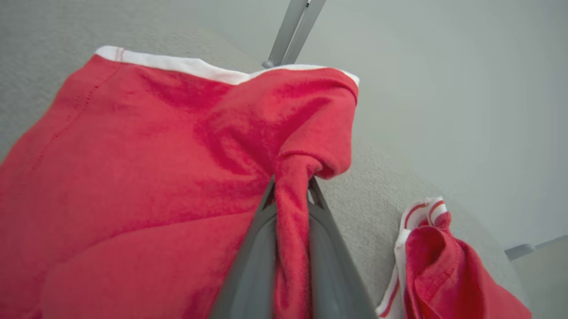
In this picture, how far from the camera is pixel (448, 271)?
14.7 cm.
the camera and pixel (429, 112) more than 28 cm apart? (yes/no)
Yes.
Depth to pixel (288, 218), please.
7.2 cm.
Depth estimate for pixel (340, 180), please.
22.4 cm.
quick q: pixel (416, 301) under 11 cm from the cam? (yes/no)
No.
